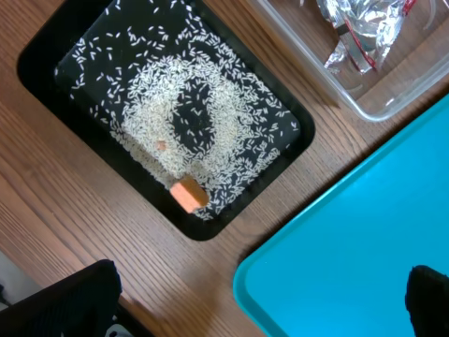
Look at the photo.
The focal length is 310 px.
By how much, and which way, is the black tray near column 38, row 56 off to the side of the gripper in millimeters?
Answer:
Best guess: 233 millimeters to the left.
Robot, how far forward along the gripper's axis is the black tray from your fingertips in millimeters?
Answer:
Still 259 millimeters.
L/R offset to the red packet from the tips in millimeters?
Answer:
105 millimeters to the right, more or less.
Lateral offset direction of the orange cube relative to the TCP: left or right?
Answer:
Left, that's it.
What forward advance puts the fingertips level with the red packet in millimeters?
Answer:
About 269 millimeters, forward only.
In the tool frame, what's the up-or-down component of the offset to the red packet from the tool axis in millimeters?
Answer:
A correction of 37 millimeters up.
